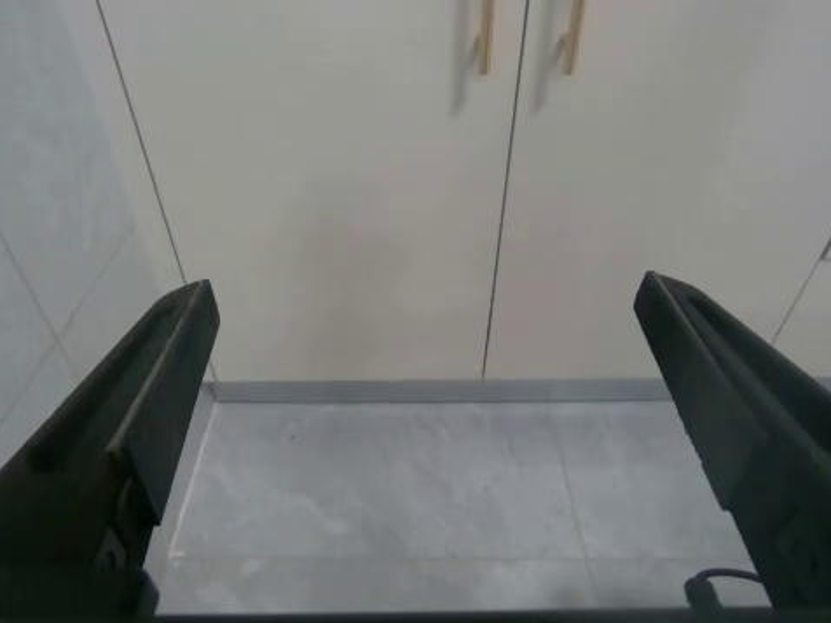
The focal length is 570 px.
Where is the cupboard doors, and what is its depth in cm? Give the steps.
Position in the image: (353, 175)
Edges: (161, 189), (501, 189)
Size in pixels = 501 − 161 = 340 px
Actual size ≈ 36.5 cm
Distance from the camera = focal length × actual size ÷ size in pixels = 570 × 36.5 ÷ 340 = 61.2 cm
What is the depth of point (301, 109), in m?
0.553
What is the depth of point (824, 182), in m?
0.606
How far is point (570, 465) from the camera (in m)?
0.850
